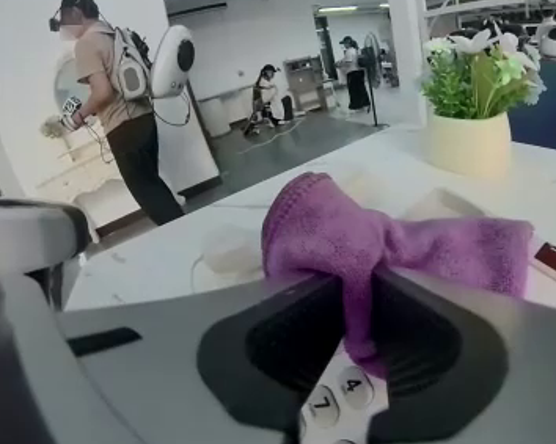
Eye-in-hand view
point 388,311 depth (from camera) (cm) = 8.9
point 402,72 distance from viewpoint (cm) = 156.2
more distant: point 248,220 or point 274,8 = point 274,8
point 297,305 depth (cm) = 9.0
point 520,61 depth (from camera) (cm) = 11.8
depth reading for point 215,176 (cm) = 254.5
point 274,8 ↔ point 388,311 distance (cm) = 555.2
